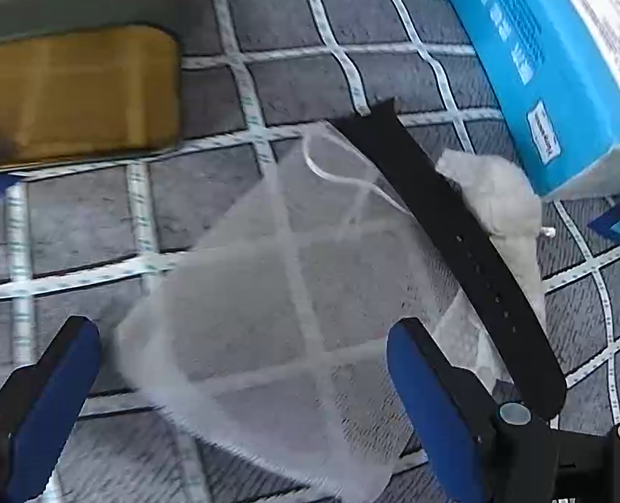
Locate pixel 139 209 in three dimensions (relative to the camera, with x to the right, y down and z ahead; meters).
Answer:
(-0.053, -0.013, 0.133)

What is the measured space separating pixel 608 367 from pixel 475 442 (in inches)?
5.44

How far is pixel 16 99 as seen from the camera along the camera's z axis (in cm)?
9.5

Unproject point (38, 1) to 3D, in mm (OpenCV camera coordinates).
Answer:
(-62, -58, 78)

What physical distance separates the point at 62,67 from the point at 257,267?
8.1 cm

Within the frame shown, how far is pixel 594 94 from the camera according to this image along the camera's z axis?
0.13 metres

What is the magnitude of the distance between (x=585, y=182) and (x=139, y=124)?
0.17 m

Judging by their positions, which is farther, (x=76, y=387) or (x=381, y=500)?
(x=381, y=500)

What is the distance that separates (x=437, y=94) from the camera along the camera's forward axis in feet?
0.59

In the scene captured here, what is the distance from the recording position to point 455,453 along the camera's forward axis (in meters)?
0.08

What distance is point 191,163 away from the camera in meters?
0.14

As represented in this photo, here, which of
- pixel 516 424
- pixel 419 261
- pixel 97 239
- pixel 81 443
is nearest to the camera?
pixel 516 424

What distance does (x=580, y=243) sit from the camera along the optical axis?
17.5 centimetres

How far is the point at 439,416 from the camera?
0.09 metres

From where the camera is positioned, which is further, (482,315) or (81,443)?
(482,315)

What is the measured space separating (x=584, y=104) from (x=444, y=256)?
0.08m

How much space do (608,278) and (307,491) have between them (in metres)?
0.16

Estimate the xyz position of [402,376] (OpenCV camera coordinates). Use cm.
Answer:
(2.4, 3.2, 11.1)

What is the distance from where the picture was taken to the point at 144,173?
13.7cm

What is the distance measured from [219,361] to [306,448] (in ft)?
0.12

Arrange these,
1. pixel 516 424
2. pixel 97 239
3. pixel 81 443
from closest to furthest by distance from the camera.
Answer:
1. pixel 516 424
2. pixel 81 443
3. pixel 97 239

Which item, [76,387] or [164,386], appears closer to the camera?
[76,387]

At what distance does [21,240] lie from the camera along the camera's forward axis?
0.393ft
